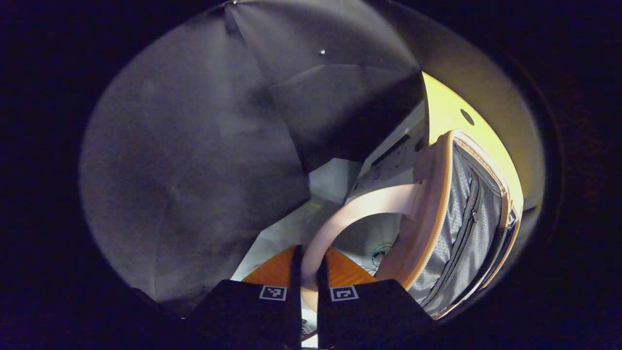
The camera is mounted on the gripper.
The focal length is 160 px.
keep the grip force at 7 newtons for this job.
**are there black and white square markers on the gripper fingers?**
yes, one on each

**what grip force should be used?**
the grip force should be 7 newtons.

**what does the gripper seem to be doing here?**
gripping a pale curved handle or strap

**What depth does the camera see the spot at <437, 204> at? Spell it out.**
eight centimetres

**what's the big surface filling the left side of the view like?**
dark grey and creased

